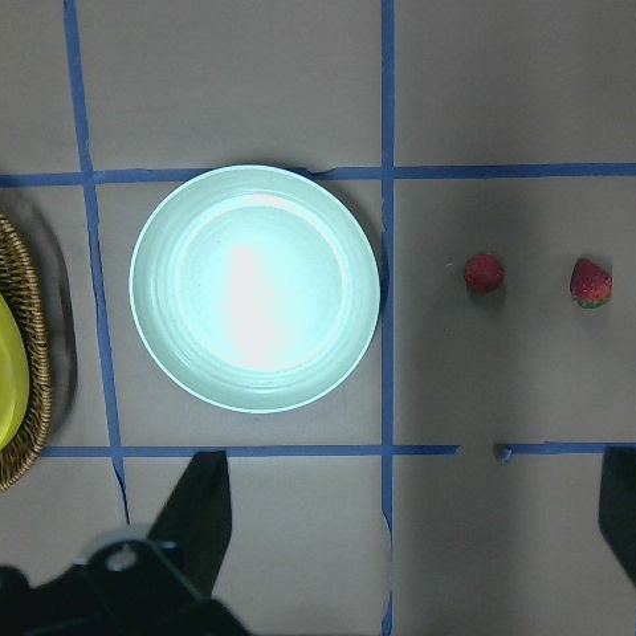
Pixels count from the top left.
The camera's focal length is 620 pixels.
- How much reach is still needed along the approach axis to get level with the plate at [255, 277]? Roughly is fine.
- Ignoring sideways offset, the plate at [255, 277] is ahead of the fingertips along the gripper's axis by 0.34 m.
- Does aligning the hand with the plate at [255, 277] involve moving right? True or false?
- False.
